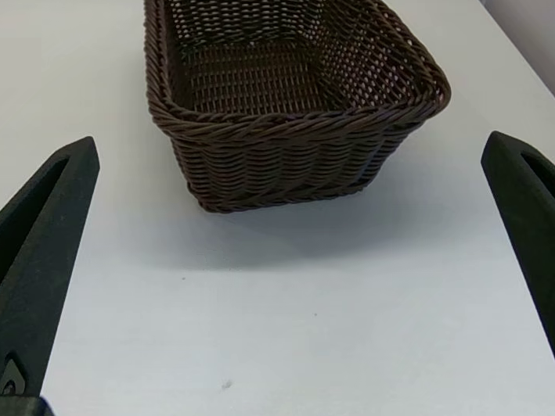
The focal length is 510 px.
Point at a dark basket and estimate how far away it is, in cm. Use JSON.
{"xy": [299, 81], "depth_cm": 48.5}
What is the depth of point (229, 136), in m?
0.284
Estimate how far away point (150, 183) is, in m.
0.389
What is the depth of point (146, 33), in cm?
36.8
